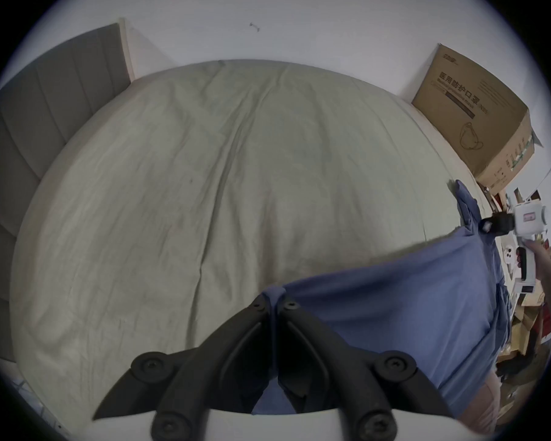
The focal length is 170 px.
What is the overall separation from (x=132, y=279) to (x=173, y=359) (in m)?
0.103

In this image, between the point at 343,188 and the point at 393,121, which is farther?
the point at 393,121

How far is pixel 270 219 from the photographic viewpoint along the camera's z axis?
151 millimetres

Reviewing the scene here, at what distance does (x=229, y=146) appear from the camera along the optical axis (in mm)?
194

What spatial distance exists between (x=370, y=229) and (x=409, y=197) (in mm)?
109

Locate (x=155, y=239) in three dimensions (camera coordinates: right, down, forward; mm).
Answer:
(-106, 16, 128)

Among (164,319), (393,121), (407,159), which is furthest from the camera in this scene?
(393,121)

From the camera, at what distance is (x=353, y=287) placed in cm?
13.4

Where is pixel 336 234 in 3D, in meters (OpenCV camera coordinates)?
(0.056, 0.013, 0.152)

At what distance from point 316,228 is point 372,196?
0.304 feet

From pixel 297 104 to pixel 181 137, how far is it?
21.8 centimetres

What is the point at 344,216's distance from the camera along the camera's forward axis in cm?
16.3

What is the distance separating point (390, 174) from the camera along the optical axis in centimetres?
21.2

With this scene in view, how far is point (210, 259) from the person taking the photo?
0.127 m

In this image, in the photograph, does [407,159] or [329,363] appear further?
[407,159]

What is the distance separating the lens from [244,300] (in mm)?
116

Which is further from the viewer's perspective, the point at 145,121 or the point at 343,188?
the point at 145,121

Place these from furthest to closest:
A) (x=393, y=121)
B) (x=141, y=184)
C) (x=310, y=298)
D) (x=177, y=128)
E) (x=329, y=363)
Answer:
1. (x=393, y=121)
2. (x=177, y=128)
3. (x=141, y=184)
4. (x=310, y=298)
5. (x=329, y=363)

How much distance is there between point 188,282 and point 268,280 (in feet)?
0.202

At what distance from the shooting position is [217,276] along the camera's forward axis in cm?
12.1

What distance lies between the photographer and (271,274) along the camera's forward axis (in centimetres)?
12.8

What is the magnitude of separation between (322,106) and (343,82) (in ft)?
1.186

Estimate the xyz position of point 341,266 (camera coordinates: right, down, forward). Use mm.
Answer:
(57, 39, 138)
